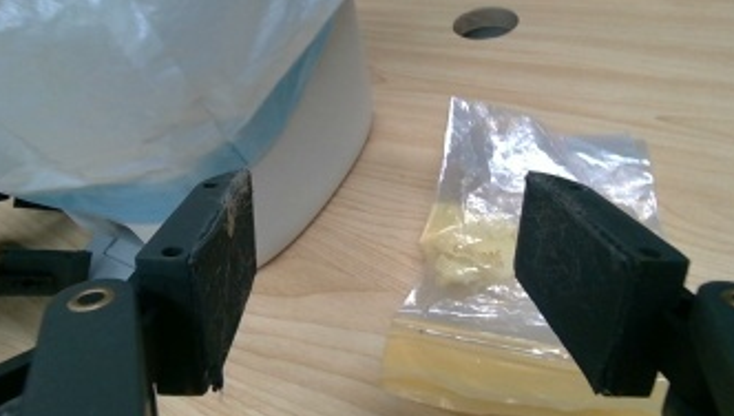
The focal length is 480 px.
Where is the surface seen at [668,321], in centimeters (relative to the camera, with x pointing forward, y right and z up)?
(7.2, 4.4, -1.7)

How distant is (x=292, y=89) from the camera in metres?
0.207

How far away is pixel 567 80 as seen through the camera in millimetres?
307

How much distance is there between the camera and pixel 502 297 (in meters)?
0.203

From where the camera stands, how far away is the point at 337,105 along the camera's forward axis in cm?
25.2

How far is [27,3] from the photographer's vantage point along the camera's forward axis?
0.124 metres

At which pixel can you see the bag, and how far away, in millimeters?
[478,246], 224 millimeters

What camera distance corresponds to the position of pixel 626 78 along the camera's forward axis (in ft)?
0.976

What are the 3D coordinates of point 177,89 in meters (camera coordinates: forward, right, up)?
(0.151, -0.061, 0.038)

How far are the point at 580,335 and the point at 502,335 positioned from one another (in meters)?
0.102

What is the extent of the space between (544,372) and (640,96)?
0.202m

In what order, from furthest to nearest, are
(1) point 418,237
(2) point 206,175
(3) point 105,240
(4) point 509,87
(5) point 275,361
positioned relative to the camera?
(4) point 509,87, (3) point 105,240, (1) point 418,237, (5) point 275,361, (2) point 206,175

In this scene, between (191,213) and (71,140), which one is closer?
(191,213)

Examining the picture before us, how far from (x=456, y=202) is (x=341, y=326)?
8.2 centimetres

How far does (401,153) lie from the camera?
29.1 centimetres

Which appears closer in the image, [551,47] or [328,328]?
[328,328]

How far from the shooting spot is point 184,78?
15.1 cm

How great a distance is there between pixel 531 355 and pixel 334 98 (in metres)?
0.153
